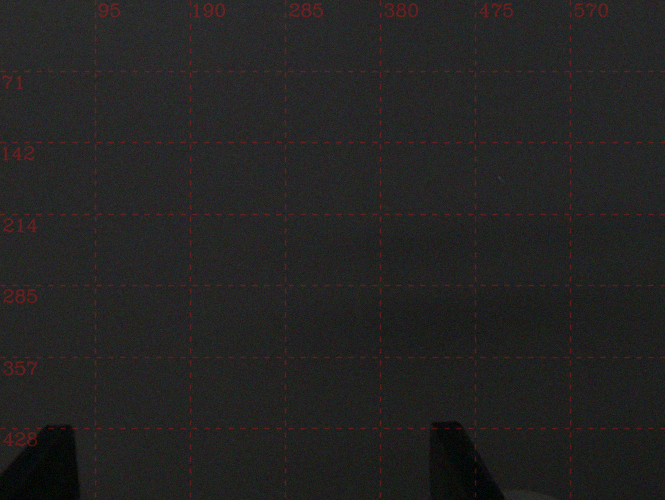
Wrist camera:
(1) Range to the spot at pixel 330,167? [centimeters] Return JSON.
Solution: {"estimate_cm": 55.5}
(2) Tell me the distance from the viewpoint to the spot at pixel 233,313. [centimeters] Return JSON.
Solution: {"estimate_cm": 58.3}
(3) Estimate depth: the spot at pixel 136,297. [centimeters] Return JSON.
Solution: {"estimate_cm": 57.2}
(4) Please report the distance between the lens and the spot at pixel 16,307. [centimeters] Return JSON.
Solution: {"estimate_cm": 56.4}
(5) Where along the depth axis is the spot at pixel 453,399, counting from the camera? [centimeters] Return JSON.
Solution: {"estimate_cm": 62.3}
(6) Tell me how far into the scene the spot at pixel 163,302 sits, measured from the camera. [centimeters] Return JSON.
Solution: {"estimate_cm": 57.5}
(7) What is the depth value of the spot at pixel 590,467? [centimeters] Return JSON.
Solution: {"estimate_cm": 65.2}
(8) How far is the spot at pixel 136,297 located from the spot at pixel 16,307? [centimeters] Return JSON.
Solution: {"estimate_cm": 11.7}
